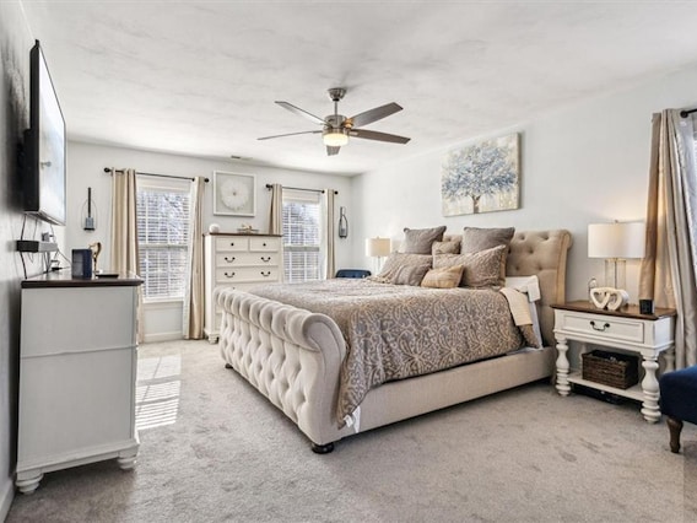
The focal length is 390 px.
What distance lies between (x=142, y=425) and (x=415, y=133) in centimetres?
377

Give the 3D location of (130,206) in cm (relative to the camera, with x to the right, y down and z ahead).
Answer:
(-278, -70, 488)

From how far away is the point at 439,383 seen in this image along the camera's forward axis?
2726 millimetres

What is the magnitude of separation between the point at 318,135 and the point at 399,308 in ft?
8.48

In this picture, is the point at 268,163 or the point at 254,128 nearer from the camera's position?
the point at 254,128

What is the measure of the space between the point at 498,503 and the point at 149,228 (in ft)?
16.4

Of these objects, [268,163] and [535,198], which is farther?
[268,163]

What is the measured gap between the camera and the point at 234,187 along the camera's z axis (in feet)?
18.5

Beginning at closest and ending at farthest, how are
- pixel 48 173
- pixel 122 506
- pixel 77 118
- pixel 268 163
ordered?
pixel 122 506
pixel 48 173
pixel 77 118
pixel 268 163

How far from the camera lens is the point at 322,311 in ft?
8.32

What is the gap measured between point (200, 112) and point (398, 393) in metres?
3.08

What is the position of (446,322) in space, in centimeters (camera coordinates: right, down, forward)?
(71, 44, 283)

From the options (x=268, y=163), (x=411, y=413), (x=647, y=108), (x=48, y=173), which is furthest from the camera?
(x=268, y=163)

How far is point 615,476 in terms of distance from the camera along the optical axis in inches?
79.1

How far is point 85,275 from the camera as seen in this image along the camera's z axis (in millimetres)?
2095

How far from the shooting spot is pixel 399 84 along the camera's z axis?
3.10 metres

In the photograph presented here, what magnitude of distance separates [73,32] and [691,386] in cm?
416

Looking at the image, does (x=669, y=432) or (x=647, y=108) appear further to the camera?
(x=647, y=108)

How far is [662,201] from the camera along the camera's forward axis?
9.66ft

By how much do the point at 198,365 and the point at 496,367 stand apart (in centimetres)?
289

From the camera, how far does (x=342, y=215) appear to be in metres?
6.66

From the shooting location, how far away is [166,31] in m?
2.35

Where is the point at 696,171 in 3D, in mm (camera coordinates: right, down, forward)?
(2530, -657, 2870)
